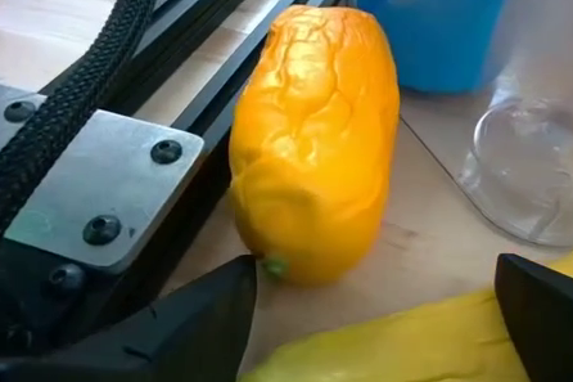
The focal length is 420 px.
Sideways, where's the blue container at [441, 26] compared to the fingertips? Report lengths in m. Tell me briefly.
Maybe 0.028 metres right.
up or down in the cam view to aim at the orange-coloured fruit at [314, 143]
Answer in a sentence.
The answer is up.
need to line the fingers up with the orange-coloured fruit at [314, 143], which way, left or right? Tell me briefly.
Left!
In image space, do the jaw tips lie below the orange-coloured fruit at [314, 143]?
Yes.
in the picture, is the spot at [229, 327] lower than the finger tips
Yes.
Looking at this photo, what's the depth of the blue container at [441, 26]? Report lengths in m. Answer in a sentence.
It's roughly 0.159 metres from the lens.
